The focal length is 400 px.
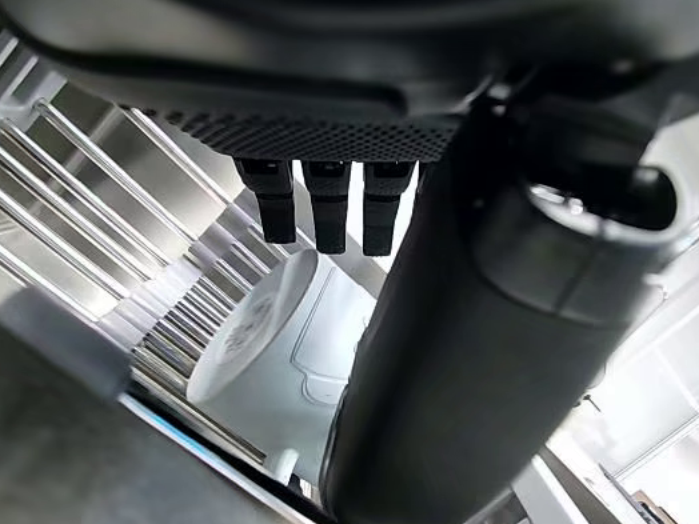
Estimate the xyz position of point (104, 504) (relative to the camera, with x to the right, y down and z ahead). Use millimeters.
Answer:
(-40, 40, 64)

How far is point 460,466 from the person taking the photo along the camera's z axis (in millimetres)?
63

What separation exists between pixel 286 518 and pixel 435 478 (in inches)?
1.47

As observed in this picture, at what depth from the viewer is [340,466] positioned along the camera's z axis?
7.6cm

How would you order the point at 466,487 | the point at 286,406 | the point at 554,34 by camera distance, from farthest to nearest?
the point at 286,406
the point at 466,487
the point at 554,34

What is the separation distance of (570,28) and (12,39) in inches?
9.51

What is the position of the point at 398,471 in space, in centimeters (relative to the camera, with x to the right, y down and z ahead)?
(0.8, 3.6, 6.7)

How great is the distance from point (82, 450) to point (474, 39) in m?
0.085

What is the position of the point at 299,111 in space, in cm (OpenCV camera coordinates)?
(-0.8, -2.4, 6.4)

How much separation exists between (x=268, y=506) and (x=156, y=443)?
0.028 m

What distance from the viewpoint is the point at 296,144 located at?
88mm

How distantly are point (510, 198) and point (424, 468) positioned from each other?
0.047 metres

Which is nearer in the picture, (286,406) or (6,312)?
(6,312)

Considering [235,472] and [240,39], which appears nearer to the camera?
[240,39]

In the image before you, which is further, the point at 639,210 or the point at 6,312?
the point at 6,312

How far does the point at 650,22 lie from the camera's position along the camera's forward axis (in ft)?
0.133

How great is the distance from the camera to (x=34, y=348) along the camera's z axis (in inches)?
3.02

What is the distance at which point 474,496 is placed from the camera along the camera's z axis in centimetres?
6.6

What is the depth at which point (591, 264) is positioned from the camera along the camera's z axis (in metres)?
0.045

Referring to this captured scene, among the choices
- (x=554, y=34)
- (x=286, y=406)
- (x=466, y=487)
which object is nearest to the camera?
(x=554, y=34)

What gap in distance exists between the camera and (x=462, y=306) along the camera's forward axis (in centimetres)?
5.0

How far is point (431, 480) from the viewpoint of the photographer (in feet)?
0.215

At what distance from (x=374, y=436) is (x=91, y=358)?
0.197ft
